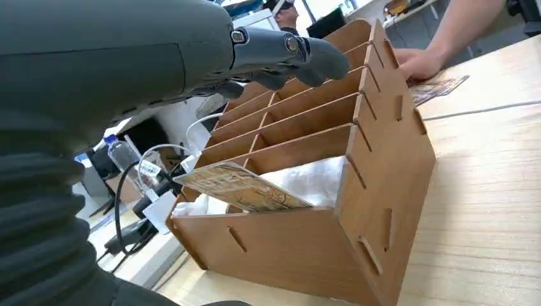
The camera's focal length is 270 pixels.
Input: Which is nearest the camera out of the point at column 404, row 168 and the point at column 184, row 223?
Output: point at column 404, row 168
